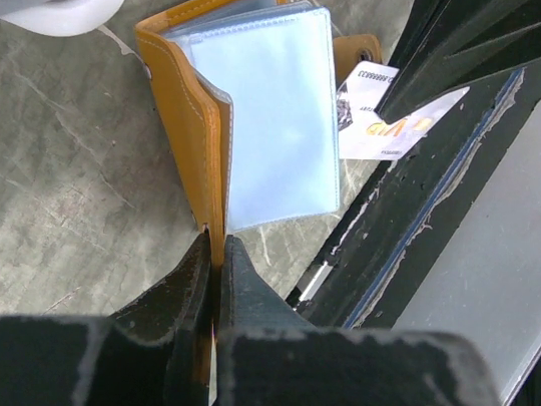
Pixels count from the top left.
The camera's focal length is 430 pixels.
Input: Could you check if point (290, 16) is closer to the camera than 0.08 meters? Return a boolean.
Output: False
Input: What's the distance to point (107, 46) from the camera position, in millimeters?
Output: Roughly 161 millimeters.
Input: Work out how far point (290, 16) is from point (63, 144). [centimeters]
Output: Roughly 9.9 centimeters.
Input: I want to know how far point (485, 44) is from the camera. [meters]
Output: Roughly 0.167 meters.
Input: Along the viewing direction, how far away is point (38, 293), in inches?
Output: Roughly 7.0 inches.
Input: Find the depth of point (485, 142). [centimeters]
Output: Roughly 35.0 centimeters.
